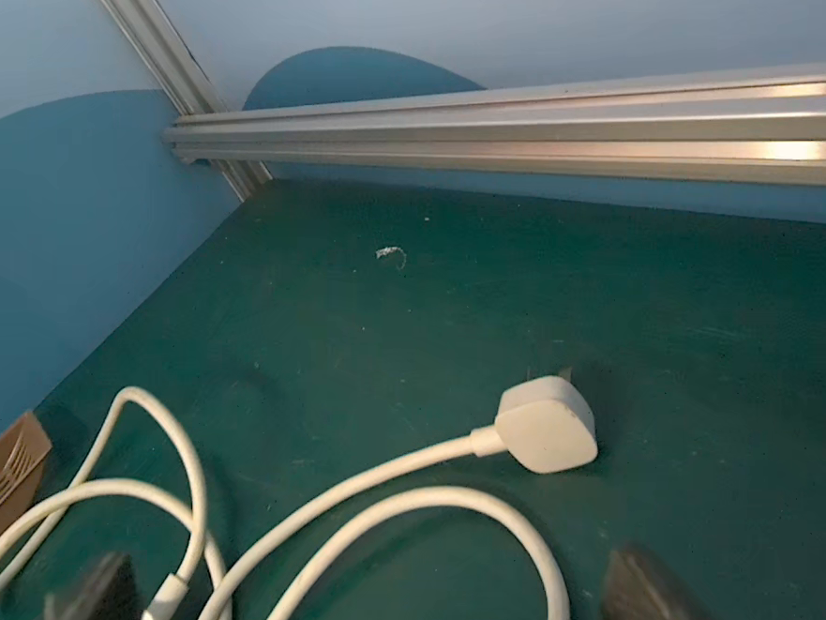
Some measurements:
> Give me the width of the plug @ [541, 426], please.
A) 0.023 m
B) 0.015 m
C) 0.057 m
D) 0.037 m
D
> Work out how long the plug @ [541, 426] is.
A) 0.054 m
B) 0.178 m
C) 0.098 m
A
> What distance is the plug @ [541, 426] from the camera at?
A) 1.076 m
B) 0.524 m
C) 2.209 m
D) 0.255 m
D
